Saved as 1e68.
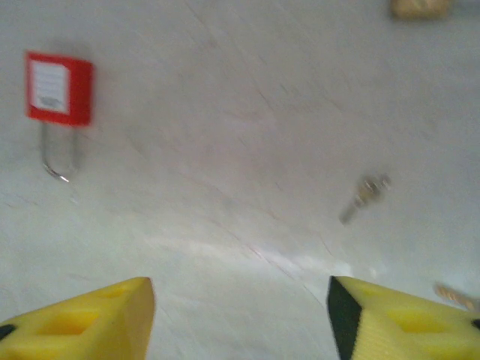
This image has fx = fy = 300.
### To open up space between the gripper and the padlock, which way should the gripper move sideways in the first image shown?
Right.

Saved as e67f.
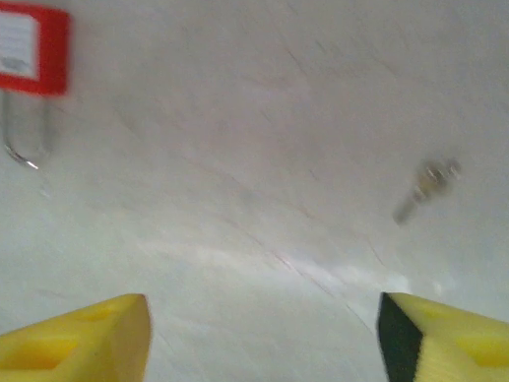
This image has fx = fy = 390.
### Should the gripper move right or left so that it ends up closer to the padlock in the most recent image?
Left.

